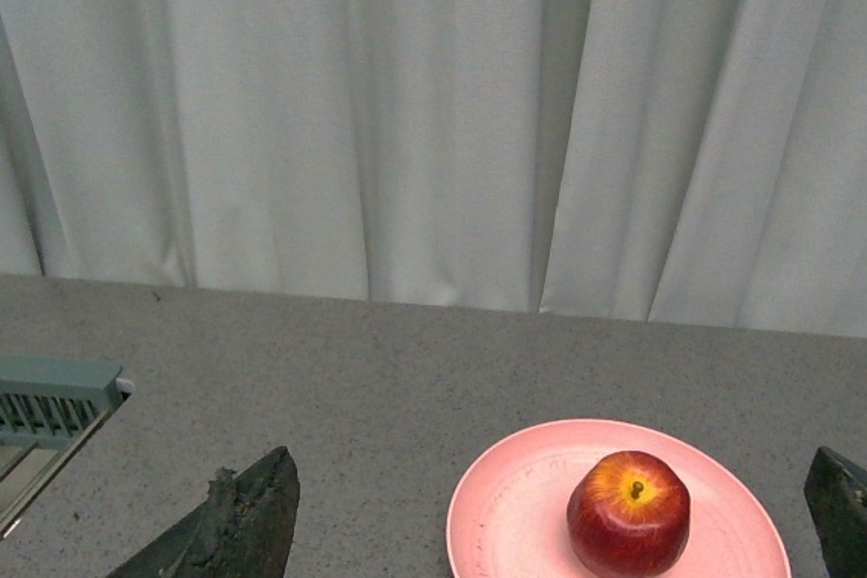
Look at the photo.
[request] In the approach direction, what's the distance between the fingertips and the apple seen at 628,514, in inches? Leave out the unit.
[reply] 7.6
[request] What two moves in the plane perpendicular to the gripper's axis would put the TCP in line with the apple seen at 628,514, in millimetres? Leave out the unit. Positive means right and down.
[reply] [+74, +200]
